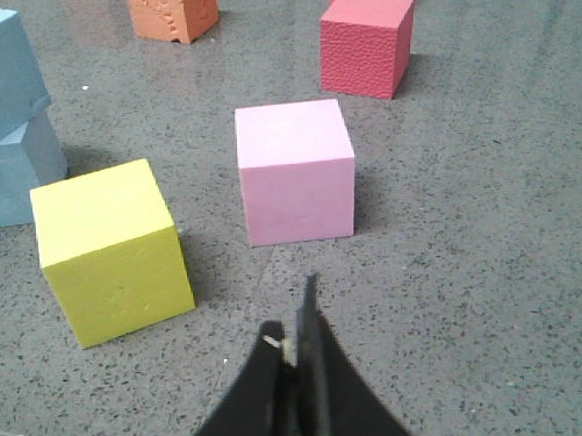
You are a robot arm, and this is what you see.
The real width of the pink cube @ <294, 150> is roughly 6.1 cm.
